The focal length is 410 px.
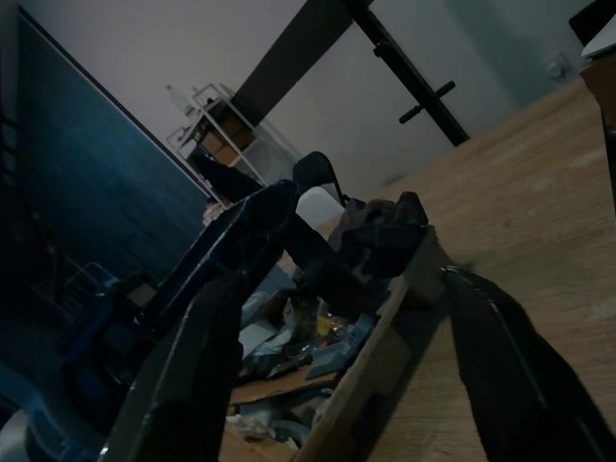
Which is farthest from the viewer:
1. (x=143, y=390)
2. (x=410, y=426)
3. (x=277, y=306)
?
(x=277, y=306)

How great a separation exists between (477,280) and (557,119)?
1.801ft

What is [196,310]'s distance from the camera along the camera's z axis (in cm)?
8.3

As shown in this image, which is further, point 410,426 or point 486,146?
point 486,146

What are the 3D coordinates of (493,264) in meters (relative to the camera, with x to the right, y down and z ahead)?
(0.181, 0.033, 0.398)

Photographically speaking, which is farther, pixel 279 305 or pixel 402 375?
pixel 279 305

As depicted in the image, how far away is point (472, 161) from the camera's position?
2.171 feet

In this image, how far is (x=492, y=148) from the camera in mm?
630

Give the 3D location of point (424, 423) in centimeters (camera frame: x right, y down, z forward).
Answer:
(8.3, 13.6, 29.1)

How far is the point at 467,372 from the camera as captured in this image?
0.090m

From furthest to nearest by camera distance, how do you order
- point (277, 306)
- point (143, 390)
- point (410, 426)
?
point (277, 306) → point (410, 426) → point (143, 390)

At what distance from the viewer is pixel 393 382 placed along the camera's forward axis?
329 millimetres

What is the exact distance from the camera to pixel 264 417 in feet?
1.232

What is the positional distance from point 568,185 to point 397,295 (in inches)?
8.70

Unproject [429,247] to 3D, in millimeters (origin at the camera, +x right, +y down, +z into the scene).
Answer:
(109, 15, 367)

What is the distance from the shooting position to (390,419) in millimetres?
316

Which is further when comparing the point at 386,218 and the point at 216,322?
the point at 386,218

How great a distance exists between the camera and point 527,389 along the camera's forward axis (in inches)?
2.63

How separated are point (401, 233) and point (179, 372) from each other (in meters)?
0.299

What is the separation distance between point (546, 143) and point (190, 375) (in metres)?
0.556

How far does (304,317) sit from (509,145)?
15.47 inches

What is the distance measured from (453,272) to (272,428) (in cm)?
31.8

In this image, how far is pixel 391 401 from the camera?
0.330 metres
